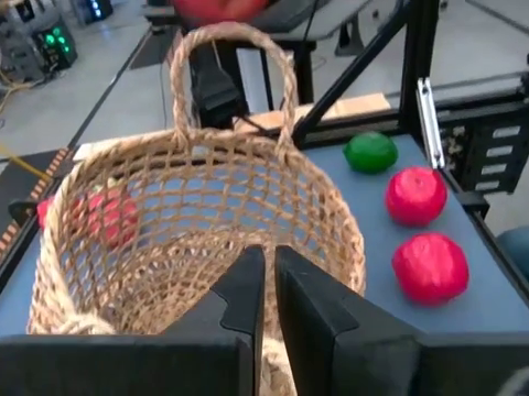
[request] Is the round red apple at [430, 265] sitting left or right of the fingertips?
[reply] Right.
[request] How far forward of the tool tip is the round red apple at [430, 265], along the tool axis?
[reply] About 0.245 m.
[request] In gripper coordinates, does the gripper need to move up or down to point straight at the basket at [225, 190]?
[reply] Down.
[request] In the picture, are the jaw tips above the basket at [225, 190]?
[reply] No.
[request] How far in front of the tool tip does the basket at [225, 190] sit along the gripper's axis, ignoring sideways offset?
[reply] About 0.347 m.
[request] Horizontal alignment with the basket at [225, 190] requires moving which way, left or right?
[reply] Left.
